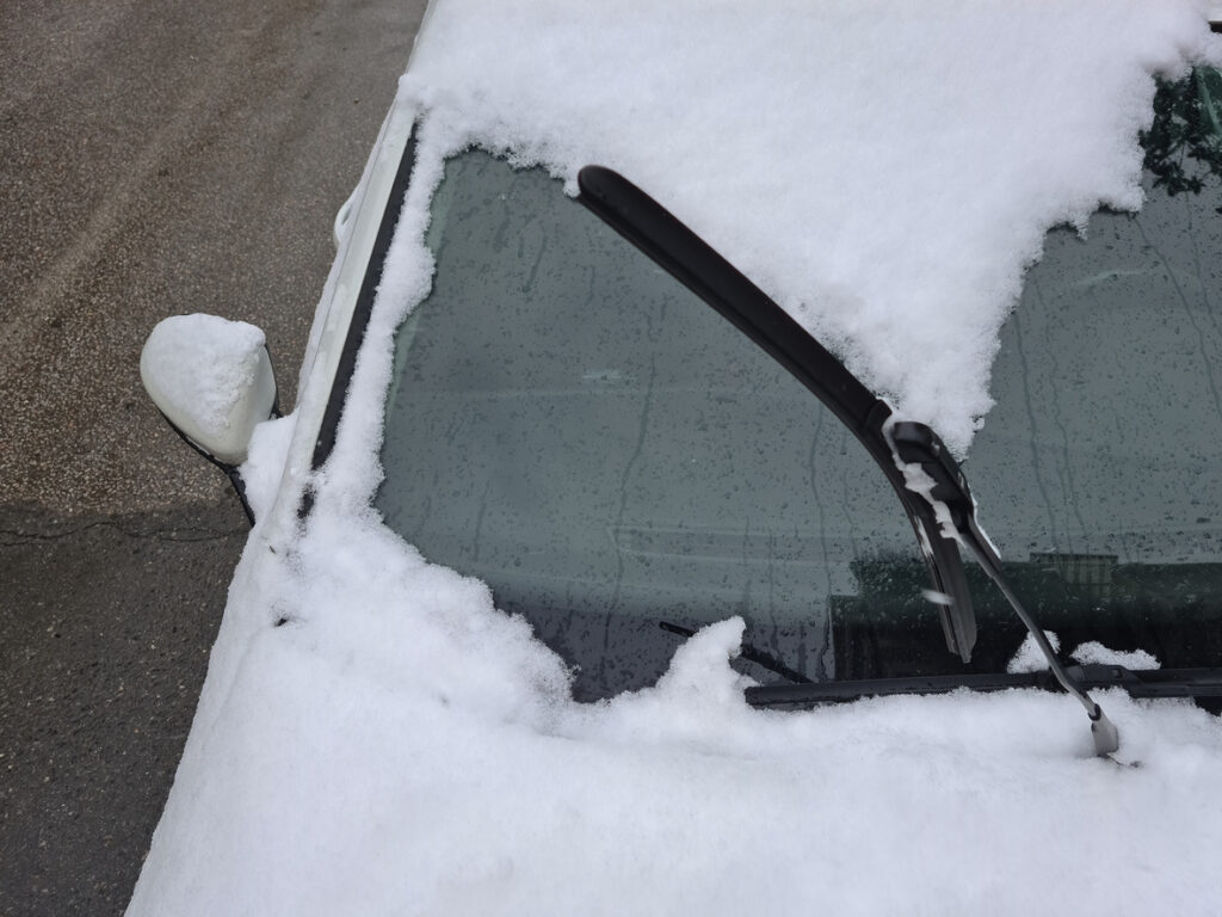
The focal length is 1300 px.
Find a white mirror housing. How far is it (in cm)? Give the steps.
Location: (210, 382)
Edge pixels: (171, 317), (248, 445)
Apparent span = √((248 - 171)² + (445 - 317)²) = 149 px
True span ≈ 18.7 cm
Depth = focal length × true span / apparent span = 1300 × 18.7 / 149 = 163.2 cm
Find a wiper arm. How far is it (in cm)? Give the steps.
Location: (962, 523)
Edge pixels: (899, 423), (1114, 751)
Apparent span = √((1114 - 899)² + (751 - 423)²) = 392 px
True span ≈ 34.7 cm
Depth = focal length × true span / apparent span = 1300 × 34.7 / 392 = 115.1 cm
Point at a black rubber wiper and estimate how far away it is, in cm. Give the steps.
Location: (790, 356)
Edge pixels: (596, 165), (973, 646)
Apparent span = √((973 - 596)² + (646 - 165)²) = 611 px
True span ≈ 51.0 cm
Depth = focal length × true span / apparent span = 1300 × 51.0 / 611 = 108.5 cm
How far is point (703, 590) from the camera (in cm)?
143.4
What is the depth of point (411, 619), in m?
1.452
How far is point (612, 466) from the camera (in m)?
1.504
